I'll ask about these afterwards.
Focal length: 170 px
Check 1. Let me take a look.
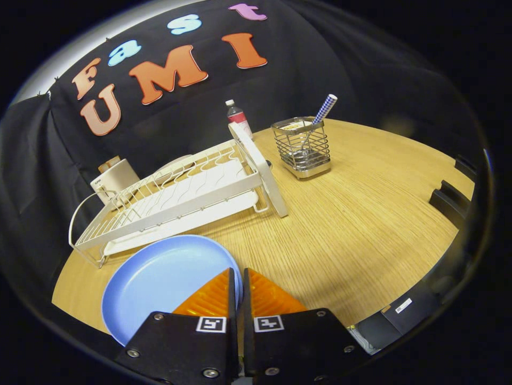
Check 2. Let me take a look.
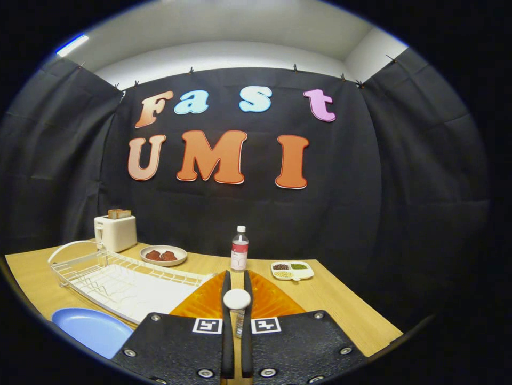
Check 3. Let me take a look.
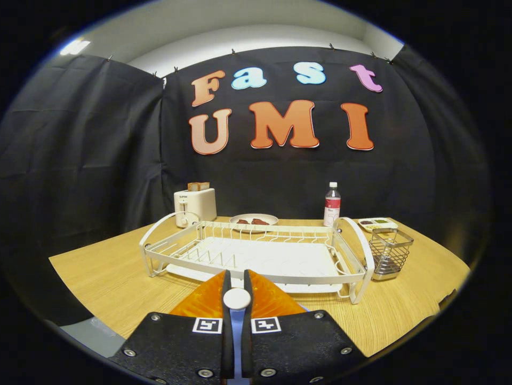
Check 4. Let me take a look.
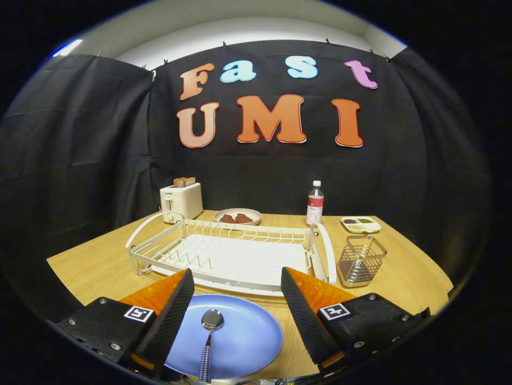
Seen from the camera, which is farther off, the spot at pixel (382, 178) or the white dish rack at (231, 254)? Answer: the spot at pixel (382, 178)
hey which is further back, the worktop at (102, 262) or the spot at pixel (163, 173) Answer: the spot at pixel (163, 173)
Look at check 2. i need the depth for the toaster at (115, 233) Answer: 20.6 inches
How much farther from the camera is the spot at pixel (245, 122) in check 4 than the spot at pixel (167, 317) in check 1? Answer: 31.2 inches
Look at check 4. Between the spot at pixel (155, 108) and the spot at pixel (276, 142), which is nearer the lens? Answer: the spot at pixel (276, 142)
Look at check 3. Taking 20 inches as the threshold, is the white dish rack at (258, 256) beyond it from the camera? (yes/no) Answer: no
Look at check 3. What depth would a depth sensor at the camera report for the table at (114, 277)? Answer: 9.2 inches
